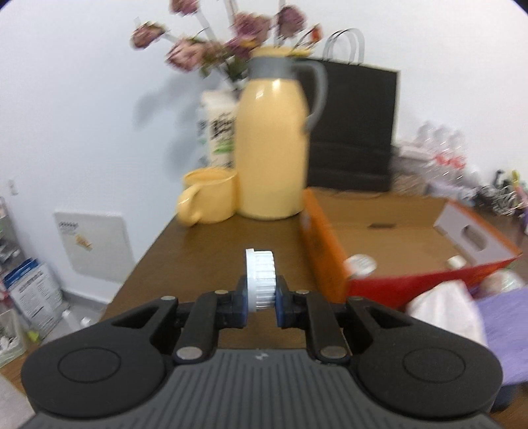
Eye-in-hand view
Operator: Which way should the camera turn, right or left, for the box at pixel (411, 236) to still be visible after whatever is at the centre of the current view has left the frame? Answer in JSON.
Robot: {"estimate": "right"}
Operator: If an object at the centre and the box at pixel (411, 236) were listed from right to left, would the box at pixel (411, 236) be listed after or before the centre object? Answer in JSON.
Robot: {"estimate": "before"}
